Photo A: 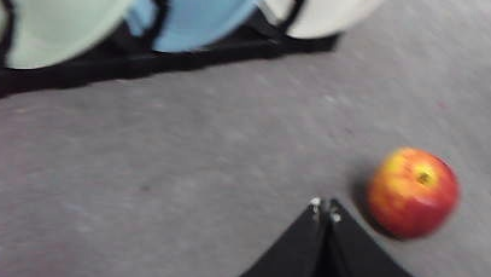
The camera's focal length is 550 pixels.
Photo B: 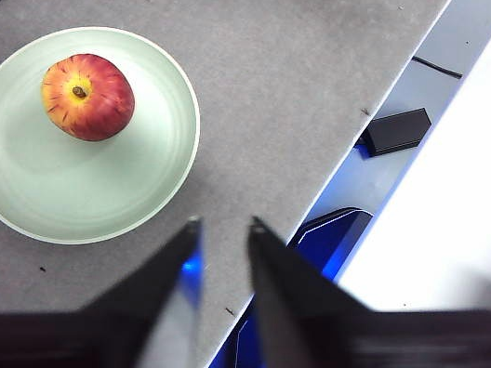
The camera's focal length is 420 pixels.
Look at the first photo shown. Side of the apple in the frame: right.
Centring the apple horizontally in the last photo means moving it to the right.
